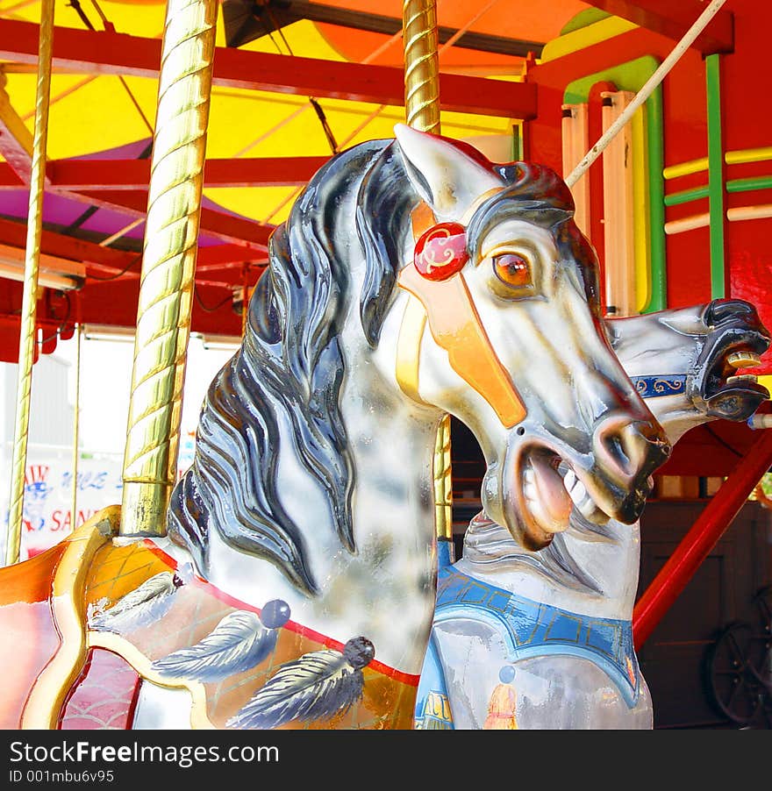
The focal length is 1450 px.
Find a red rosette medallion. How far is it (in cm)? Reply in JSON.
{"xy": [441, 251], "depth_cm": 135.1}
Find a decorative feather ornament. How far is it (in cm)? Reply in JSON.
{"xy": [309, 687], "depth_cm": 135.8}
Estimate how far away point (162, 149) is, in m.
1.547
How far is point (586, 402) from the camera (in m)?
1.302
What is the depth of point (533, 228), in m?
1.349
